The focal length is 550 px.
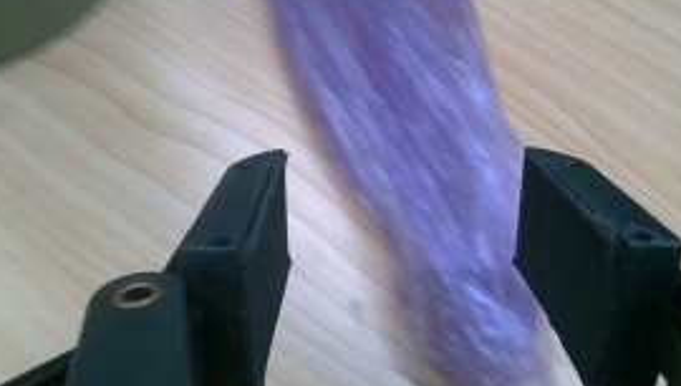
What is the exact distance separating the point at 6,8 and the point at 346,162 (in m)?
0.123

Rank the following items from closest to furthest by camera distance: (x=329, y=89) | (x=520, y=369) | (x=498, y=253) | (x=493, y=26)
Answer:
(x=520, y=369) < (x=498, y=253) < (x=329, y=89) < (x=493, y=26)

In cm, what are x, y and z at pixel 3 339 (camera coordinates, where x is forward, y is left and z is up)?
(14.7, 8.7, -3.7)

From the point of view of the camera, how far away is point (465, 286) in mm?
169

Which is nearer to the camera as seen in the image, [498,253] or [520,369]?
[520,369]

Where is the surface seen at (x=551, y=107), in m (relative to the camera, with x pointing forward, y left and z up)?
(0.235, -0.092, 0.038)

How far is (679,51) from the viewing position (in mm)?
278

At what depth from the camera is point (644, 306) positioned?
0.073 metres

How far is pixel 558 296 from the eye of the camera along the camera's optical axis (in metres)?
0.088

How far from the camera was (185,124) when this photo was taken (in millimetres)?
193

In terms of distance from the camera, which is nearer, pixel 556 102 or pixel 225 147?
pixel 225 147

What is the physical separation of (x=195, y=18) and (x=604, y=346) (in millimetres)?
199

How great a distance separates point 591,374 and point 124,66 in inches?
7.26

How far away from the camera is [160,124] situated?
191 mm

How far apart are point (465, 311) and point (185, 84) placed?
0.417ft

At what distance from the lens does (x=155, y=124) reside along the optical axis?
19.1 centimetres

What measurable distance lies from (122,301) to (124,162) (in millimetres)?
126

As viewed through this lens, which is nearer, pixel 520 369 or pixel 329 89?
pixel 520 369

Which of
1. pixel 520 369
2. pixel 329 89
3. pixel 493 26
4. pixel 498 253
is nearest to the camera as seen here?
pixel 520 369

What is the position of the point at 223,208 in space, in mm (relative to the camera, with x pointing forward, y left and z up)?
(79, 17, -2)

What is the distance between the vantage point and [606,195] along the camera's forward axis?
83mm

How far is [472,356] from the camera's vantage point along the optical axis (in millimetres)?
158

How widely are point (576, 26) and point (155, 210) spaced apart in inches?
8.80
